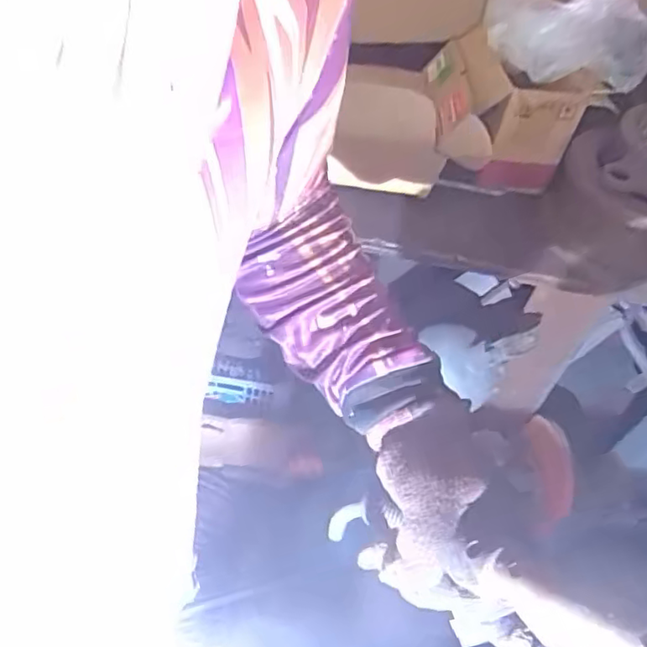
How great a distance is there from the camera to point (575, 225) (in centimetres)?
85.3

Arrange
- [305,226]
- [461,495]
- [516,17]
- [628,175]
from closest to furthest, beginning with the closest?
[461,495], [305,226], [628,175], [516,17]

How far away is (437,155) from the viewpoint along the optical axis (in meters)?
0.829

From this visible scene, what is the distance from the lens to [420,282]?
1.216 metres

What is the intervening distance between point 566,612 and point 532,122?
0.739 metres

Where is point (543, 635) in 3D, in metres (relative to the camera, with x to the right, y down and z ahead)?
(0.109, 0.156, 0.300)

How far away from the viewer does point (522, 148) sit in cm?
88.4

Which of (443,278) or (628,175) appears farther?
(443,278)

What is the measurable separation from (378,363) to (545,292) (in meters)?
0.551

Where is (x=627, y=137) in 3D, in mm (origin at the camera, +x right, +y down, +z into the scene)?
(353, -214, 783)

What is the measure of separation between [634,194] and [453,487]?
21.52 inches

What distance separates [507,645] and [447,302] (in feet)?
2.829

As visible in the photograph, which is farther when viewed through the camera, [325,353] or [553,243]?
[553,243]

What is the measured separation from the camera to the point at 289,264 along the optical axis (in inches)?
16.21

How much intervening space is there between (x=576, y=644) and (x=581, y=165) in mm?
702

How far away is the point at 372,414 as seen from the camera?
1.310 feet

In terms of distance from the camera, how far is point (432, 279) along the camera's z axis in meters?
1.198

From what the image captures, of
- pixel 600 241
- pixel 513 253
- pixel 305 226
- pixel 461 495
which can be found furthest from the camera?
pixel 513 253

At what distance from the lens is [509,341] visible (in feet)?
2.892

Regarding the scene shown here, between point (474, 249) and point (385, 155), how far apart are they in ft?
1.271

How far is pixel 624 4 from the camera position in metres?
0.845

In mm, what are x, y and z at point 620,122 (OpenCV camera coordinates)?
(353, -237, 802)

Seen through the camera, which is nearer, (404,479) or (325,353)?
(404,479)
